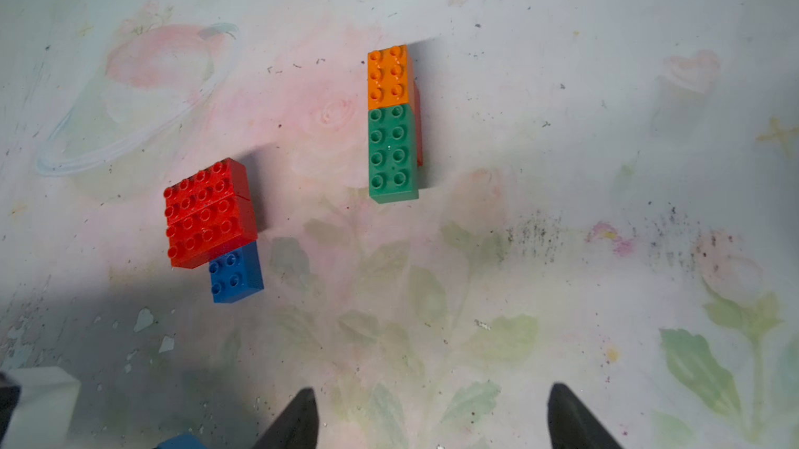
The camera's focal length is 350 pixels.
The small blue brick located at <235, 271> is placed, relative to the green brick located at <392, 122>, to the left in this shot.
from the camera's view, the small blue brick located at <235, 271> is, relative to the orange brick located at <388, 65>, on the left.
Vertical direction in the photo, the orange brick located at <388, 65> to the small blue brick located at <235, 271>: down.
Vertical direction in the photo, the green brick located at <392, 122> to the small blue brick located at <235, 271>: down.
